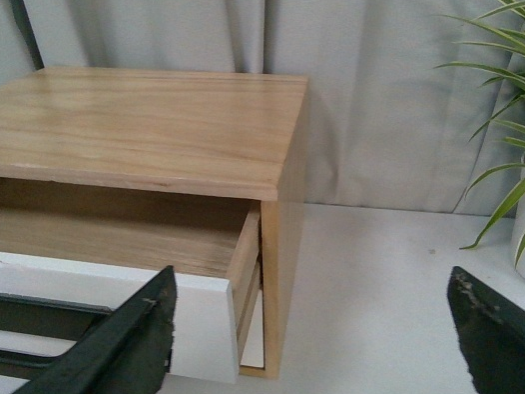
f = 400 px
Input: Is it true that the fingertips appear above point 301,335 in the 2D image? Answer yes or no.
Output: yes
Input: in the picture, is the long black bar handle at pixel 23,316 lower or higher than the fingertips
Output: lower
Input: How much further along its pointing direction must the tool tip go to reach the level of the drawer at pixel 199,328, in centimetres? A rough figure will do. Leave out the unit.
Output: 7
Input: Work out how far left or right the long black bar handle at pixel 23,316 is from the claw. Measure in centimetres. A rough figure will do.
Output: left 15
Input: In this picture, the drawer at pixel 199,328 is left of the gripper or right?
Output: left
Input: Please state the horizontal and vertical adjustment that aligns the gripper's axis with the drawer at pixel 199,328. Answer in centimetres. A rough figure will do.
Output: left 5 / down 11
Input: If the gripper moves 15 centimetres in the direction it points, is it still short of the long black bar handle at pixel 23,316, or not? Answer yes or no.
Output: no
